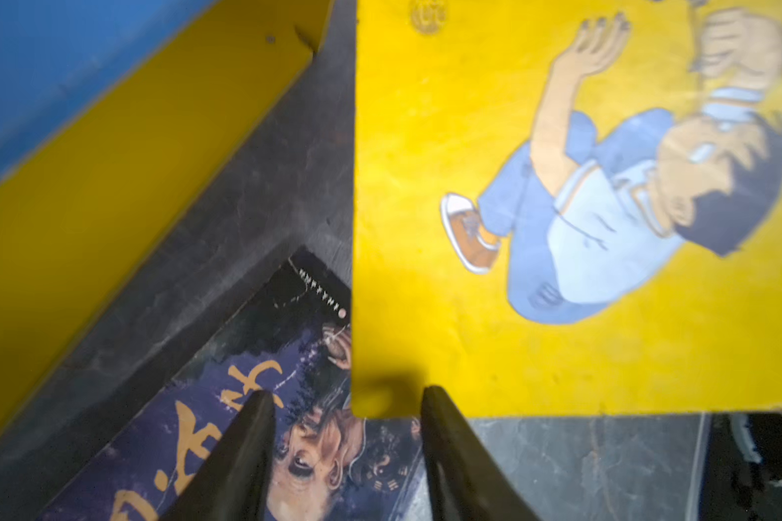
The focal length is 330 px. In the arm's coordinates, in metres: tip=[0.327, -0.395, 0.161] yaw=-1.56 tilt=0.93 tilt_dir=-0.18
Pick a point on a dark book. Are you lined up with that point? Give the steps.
Dark book: pixel (348, 462)
Spot straight below the gripper: (290, 400)
Error right in the image ≈ 0.035 m
Error up in the image ≈ -0.031 m
Image right, in the arm's axes = (cos(yaw), sin(yaw)) = (cos(-1.56), sin(-1.56)) = (0.011, -1.000)
Image up, in the arm's axes = (-sin(yaw), cos(yaw)) = (1.000, 0.011)
Move = error right × image right + error up × image up = 0.035 × (0.011, -1.000) + (-0.031) × (1.000, 0.011) = (-0.031, -0.035) m
Target = tip + move = (0.327, -0.395) + (-0.031, -0.035) = (0.296, -0.430) m
Length of the move = √((-0.031)² + (-0.035)²) = 0.047 m
Lined up (within 0.02 m)? 0.047 ≥ 0.02, so no
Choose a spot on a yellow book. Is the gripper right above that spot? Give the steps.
Yellow book: pixel (582, 251)
Spot straight below the gripper: (290, 400)
Error right in the image ≈ 0.063 m
Error up in the image ≈ 0.037 m
Image right, in the arm's axes = (cos(yaw), sin(yaw)) = (cos(-1.56), sin(-1.56)) = (0.011, -1.000)
Image up, in the arm's axes = (-sin(yaw), cos(yaw)) = (1.000, 0.011)
Move = error right × image right + error up × image up = 0.063 × (0.011, -1.000) + 0.037 × (1.000, 0.011) = (0.038, -0.063) m
Target = tip + move = (0.327, -0.395) + (0.038, -0.063) = (0.365, -0.458) m
Length of the move = √(0.038² + (-0.063)²) = 0.074 m
Lined up (within 0.02 m)? 0.074 ≥ 0.02, so no
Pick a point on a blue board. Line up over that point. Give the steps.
Blue board: pixel (33, 56)
Spot straight below the gripper: (290, 400)
Error right in the image ≈ -0.099 m
Error up in the image ≈ 0.093 m
Image right, in the arm's axes = (cos(yaw), sin(yaw)) = (cos(-1.56), sin(-1.56)) = (0.011, -1.000)
Image up, in the arm's axes = (-sin(yaw), cos(yaw)) = (1.000, 0.011)
Move = error right × image right + error up × image up = -0.099 × (0.011, -1.000) + 0.093 × (1.000, 0.011) = (0.092, 0.100) m
Target = tip + move = (0.327, -0.395) + (0.092, 0.100) = (0.419, -0.295) m
Length of the move = √(0.092² + 0.100²) = 0.136 m
Lined up to begin with (within 0.02 m)? 0.136 ≥ 0.02, so no
